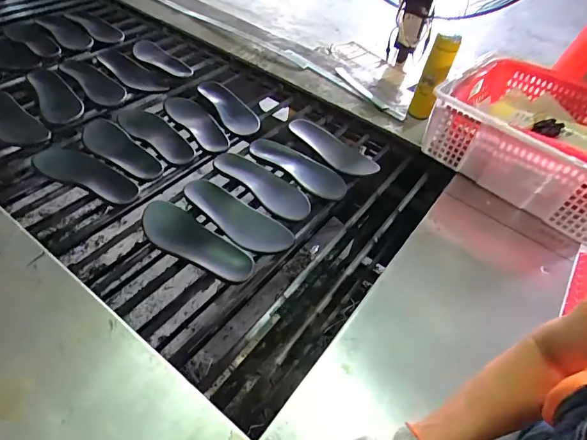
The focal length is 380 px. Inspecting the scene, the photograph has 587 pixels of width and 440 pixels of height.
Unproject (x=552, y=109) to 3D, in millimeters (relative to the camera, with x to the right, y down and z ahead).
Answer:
(654, -281, 962)

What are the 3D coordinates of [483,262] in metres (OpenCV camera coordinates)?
(0.387, 0.086, 0.774)

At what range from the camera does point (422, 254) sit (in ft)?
2.506

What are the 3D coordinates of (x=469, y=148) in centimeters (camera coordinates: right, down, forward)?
(39.7, -16.2, 85.8)

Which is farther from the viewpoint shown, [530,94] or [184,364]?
[184,364]

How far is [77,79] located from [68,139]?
0.253 metres

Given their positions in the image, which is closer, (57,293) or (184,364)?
(57,293)

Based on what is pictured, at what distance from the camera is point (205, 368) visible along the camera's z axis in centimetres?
131.0

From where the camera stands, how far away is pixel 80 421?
50.1 cm

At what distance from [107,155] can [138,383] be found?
530 millimetres

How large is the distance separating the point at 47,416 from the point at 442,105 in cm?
89.7

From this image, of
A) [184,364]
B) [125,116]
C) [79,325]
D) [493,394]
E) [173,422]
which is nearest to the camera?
[493,394]

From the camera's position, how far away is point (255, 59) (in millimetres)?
1120

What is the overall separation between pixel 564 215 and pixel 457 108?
317 mm

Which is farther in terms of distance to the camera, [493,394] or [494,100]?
[494,100]

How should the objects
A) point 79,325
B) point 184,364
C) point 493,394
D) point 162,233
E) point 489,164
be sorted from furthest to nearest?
point 184,364
point 489,164
point 162,233
point 79,325
point 493,394

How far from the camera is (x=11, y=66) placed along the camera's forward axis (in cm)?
105.4

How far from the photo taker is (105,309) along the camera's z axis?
598 millimetres

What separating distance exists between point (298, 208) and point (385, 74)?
2.639ft

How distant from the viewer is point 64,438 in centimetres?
48.6

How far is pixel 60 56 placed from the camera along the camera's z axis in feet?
3.615

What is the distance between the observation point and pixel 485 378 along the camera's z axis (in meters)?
0.414

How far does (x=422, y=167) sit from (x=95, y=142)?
0.810 meters
